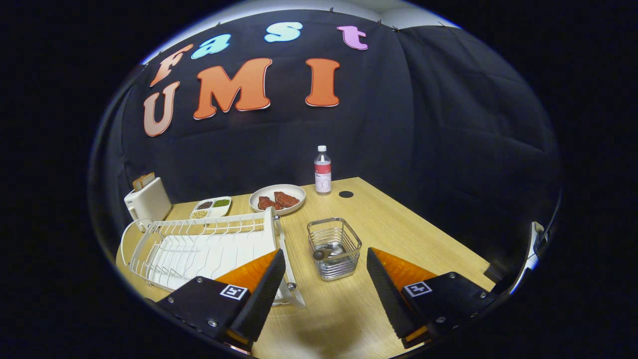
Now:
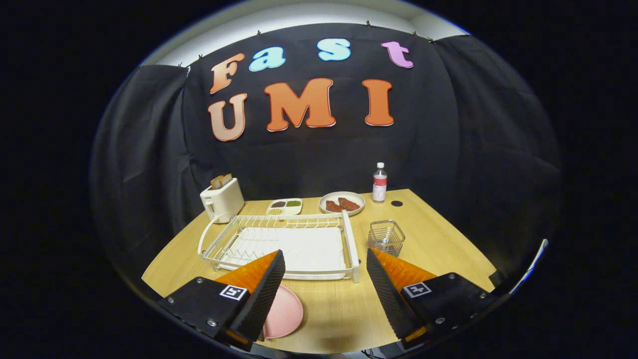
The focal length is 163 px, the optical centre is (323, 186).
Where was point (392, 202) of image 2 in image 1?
[340, 193]
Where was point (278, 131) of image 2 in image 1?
[205, 119]
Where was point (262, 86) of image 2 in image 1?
[197, 71]
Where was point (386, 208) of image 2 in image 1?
[332, 200]
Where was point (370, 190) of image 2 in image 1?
[312, 181]
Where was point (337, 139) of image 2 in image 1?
[271, 123]
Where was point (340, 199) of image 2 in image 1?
[276, 194]
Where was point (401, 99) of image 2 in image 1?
[350, 79]
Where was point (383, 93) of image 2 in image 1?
[328, 73]
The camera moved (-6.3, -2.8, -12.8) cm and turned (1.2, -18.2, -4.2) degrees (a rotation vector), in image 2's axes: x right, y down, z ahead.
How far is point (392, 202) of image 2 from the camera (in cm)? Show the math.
Match in image 1: (340, 193)
Lens distortion: small
With the camera's turn undone = (340, 193) rotated by (-1.2, 18.2, 4.2) degrees = (395, 201)
Disparity in x = 395 - 392 = 3 px, too small to triangulate
Estimated depth ~ 67.9 cm
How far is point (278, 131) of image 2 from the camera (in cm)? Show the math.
Match in image 1: (205, 119)
Lens distortion: too large to triangulate
Estimated depth ~ 75.4 cm
